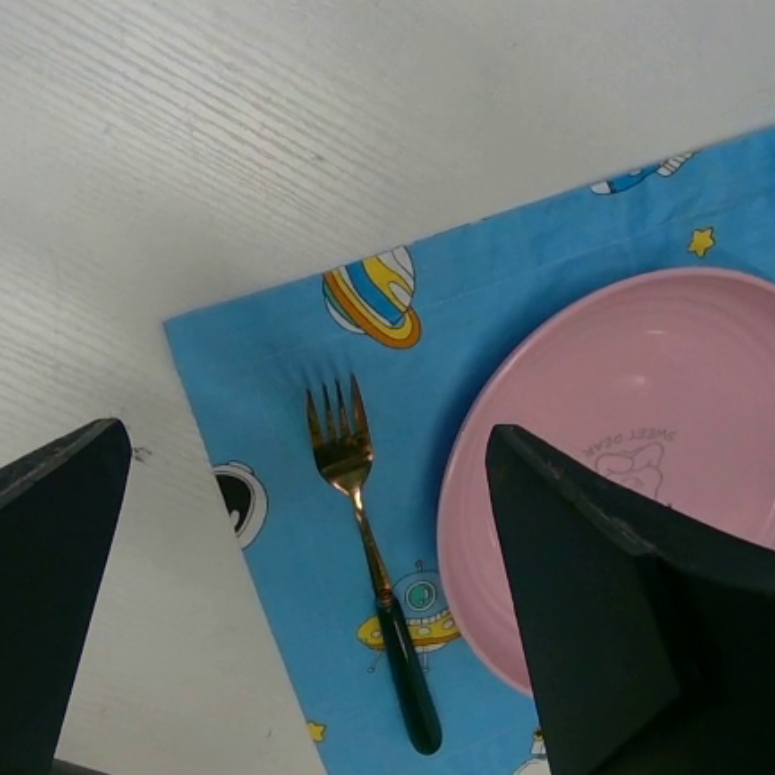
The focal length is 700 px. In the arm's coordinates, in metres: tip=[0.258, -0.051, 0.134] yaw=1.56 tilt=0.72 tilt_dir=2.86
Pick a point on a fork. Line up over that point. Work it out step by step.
Fork: at (400, 647)
Where the gripper would land: (246, 339)
Gap right in the image ≈ 0.062 m
Gap up in the image ≈ -0.136 m
Image right, in the arm's axes = (cos(yaw), sin(yaw)) = (cos(1.56), sin(1.56)) = (0.011, 1.000)
Image up, in the arm's axes = (-sin(yaw), cos(yaw)) = (-1.000, 0.011)
Move = gap right × image right + gap up × image up = 0.062 × (0.011, 1.000) + (-0.136) × (-1.000, 0.011) = (0.137, 0.061) m
Goal = tip + move = (0.258, -0.051) + (0.137, 0.061) = (0.395, 0.010) m
Length of the move = √(0.137² + 0.061²) = 0.150 m
Lined up to begin with (within 0.02 m)? 0.150 ≥ 0.02, so no
